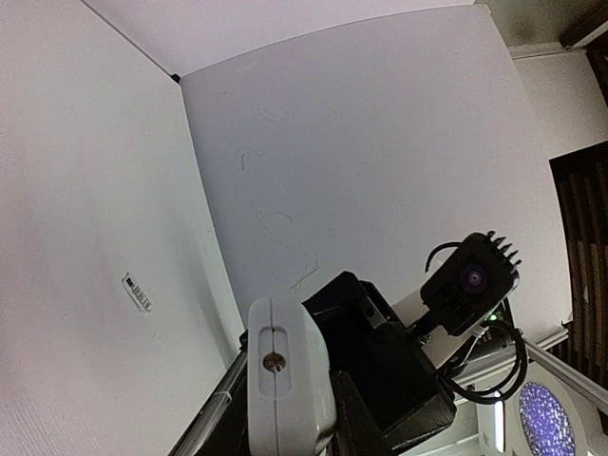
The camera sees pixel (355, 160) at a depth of 795 millimetres.
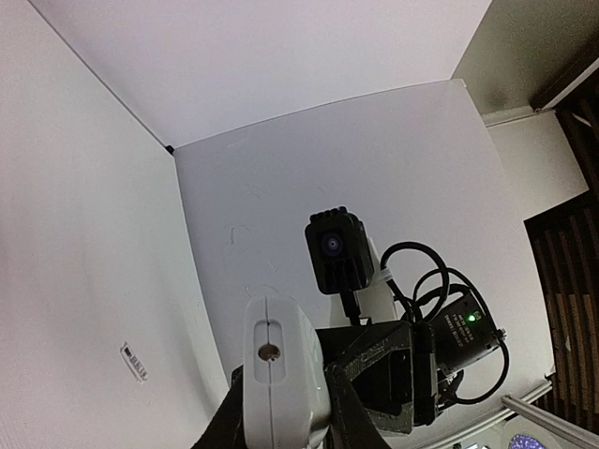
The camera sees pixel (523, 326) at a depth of 768 millimetres.
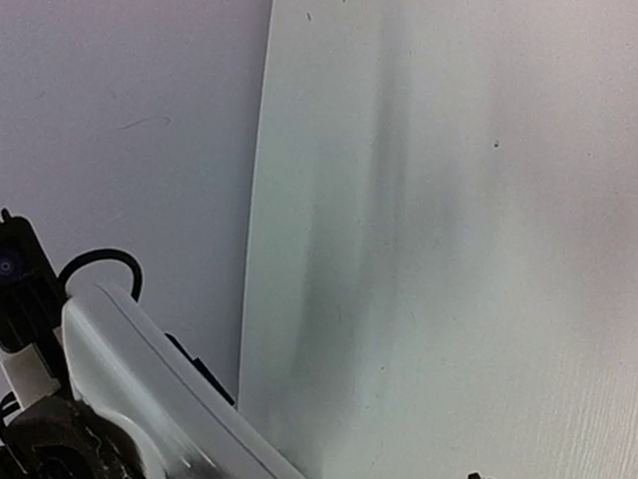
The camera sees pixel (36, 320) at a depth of 168 millimetres.
